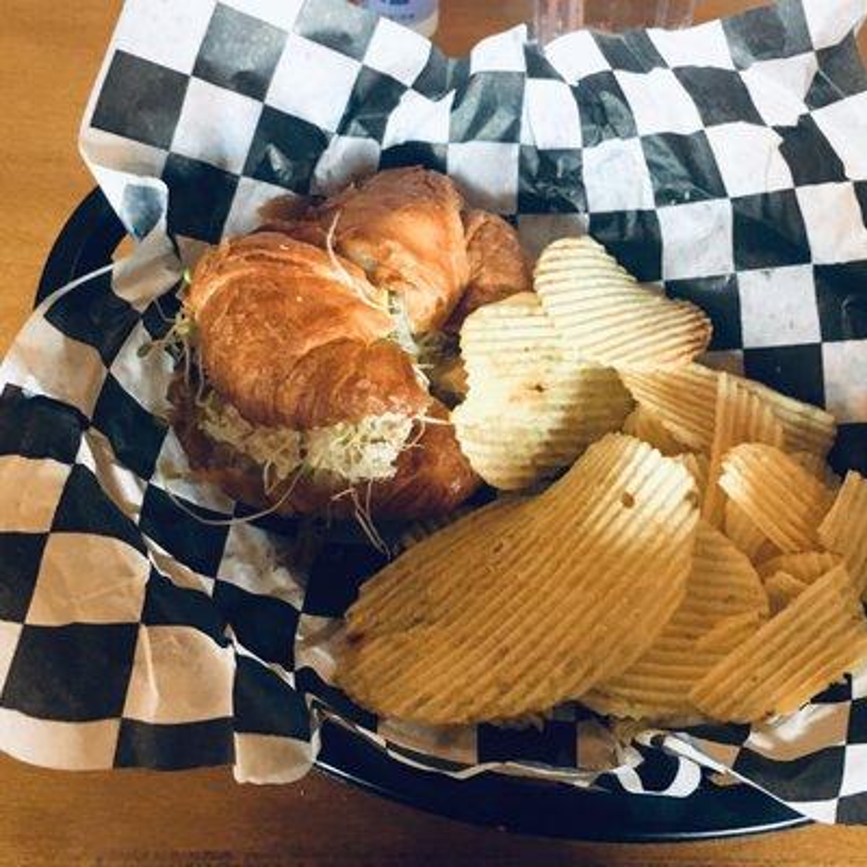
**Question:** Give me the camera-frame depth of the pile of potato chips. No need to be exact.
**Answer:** 0.52 m.

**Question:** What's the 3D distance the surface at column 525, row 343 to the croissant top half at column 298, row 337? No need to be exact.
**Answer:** 0.07 m.

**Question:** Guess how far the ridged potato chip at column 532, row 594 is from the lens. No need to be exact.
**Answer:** 0.51 m.

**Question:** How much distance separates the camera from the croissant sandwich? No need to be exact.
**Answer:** 0.53 m.

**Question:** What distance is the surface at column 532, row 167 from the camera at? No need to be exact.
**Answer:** 0.60 m.

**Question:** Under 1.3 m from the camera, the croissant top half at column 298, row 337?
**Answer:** Yes.

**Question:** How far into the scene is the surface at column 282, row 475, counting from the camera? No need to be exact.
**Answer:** 0.54 m.

